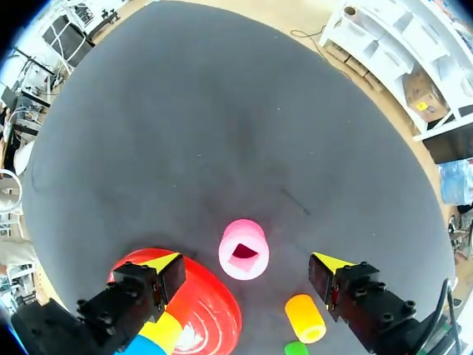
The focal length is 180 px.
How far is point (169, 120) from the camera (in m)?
0.160
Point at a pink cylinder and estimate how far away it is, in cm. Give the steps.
Pixel: (244, 250)
Endpoints: (219, 249), (268, 249)
Apparent size = 268 − 219 = 49 px
Real size ≈ 3.2 cm
Distance from the camera = focal length × real size ÷ apparent size = 180 × 3.2 ÷ 49 = 11.8 cm
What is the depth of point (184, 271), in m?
0.102
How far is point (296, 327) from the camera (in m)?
0.127
